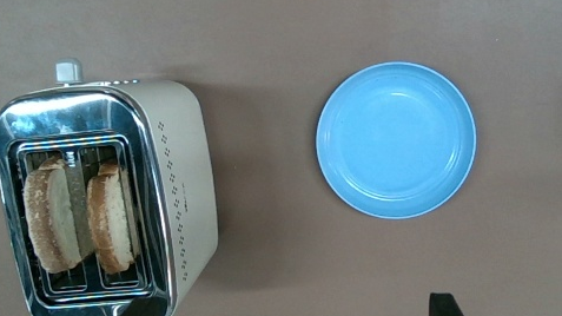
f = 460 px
The blue plate at [396, 132] or the toaster: which is farther from the fingertips of the gripper?
blue plate

When the bread slice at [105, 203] is moved to the blue plate at [396, 132], does it go right or left in the photo?
right

relative to the camera, is the bread slice farther or closer than the blue plate at [396, 132]?
closer

